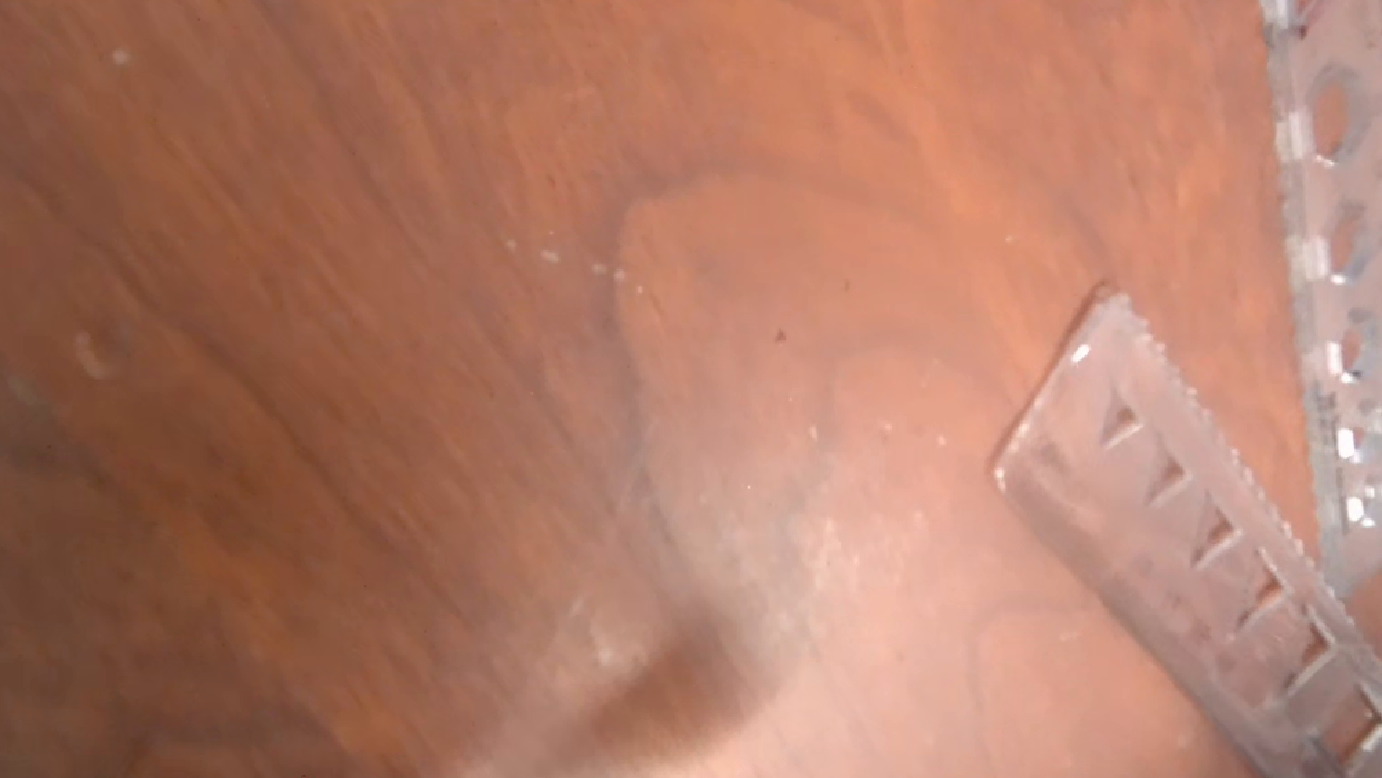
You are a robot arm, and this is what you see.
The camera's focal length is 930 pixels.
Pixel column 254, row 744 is 0 millimeters above the tabletop.
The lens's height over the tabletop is 88 millimeters.
